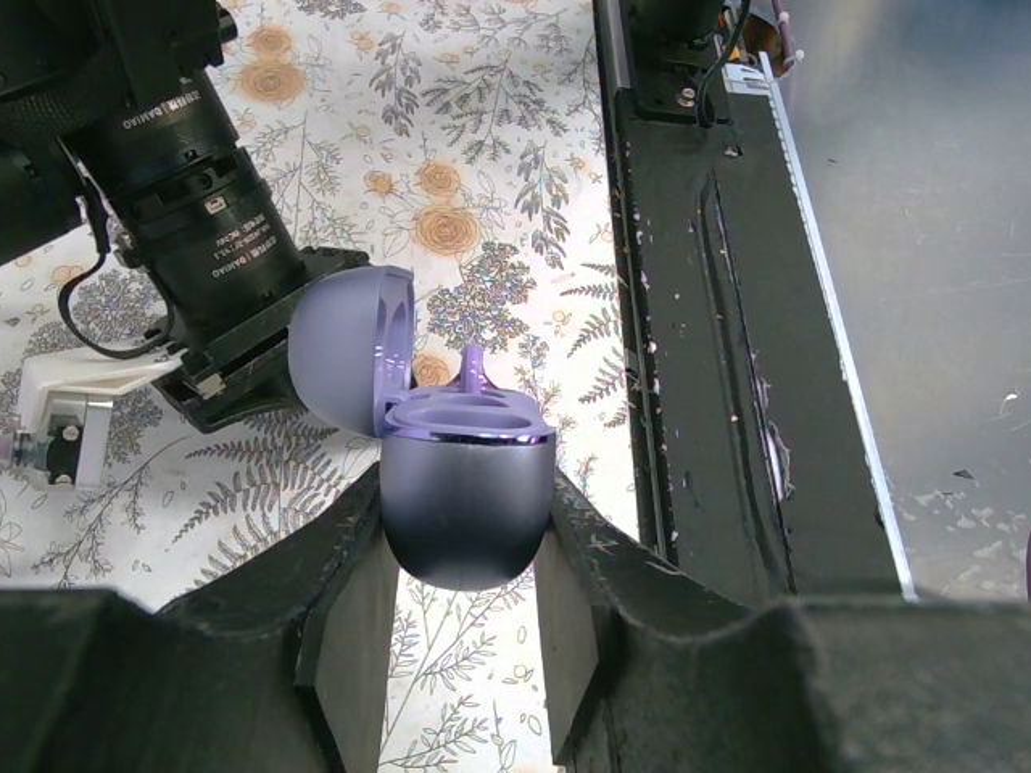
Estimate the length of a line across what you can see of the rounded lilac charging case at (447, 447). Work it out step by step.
Real span ≈ 5.3 cm
Edges: (342, 272), (521, 570)
Span in pixels = √((521 − 342)² + (570 − 272)²) = 348 px
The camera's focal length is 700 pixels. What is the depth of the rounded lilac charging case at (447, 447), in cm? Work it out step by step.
Depth = focal length × real span ÷ span in pixels = 700 × 5.3 ÷ 348 = 10.7 cm
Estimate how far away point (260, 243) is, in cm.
26.7
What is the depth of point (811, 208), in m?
0.475
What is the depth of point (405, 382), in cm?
11.3
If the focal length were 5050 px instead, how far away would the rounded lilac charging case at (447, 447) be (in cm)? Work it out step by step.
Depth = focal length × real span ÷ span in pixels = 5050 × 5.3 ÷ 348 = 76.9 cm
